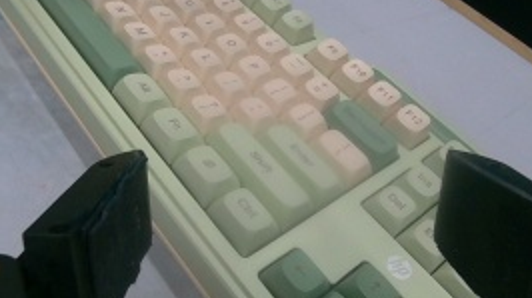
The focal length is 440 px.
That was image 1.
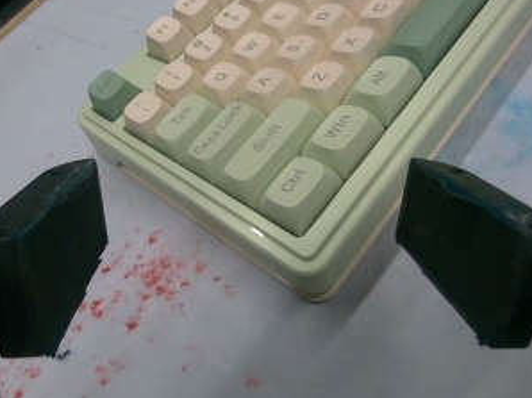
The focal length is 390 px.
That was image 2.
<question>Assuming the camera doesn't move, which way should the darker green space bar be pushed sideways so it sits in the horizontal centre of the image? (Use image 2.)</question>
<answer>left</answer>
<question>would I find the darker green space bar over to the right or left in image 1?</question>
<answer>left</answer>
